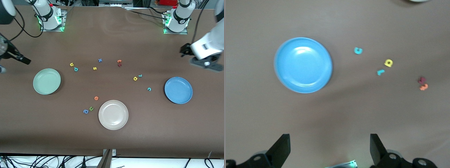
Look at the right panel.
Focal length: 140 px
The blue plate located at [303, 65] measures 205 mm across.
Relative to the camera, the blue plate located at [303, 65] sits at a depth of 493 mm.
